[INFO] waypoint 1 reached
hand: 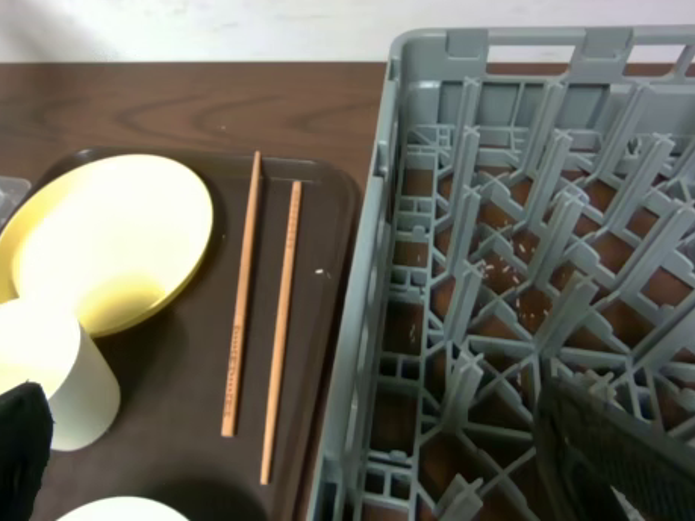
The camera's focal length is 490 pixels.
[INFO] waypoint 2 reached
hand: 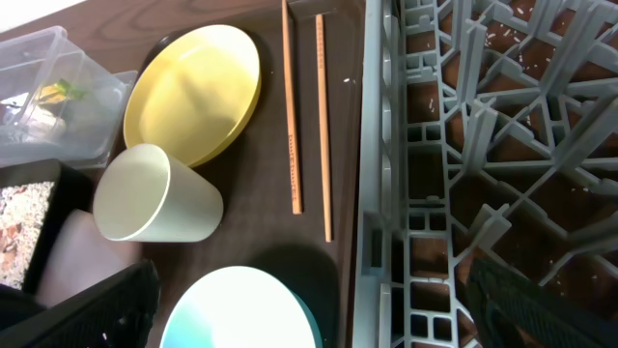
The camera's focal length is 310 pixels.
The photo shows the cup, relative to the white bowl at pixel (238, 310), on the left.
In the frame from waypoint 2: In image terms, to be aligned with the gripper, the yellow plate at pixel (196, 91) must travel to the right.
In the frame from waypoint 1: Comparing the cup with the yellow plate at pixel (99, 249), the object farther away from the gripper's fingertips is the yellow plate.
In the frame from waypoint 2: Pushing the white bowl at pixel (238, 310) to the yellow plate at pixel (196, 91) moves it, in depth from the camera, farther
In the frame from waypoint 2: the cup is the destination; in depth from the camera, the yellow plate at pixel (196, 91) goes closer
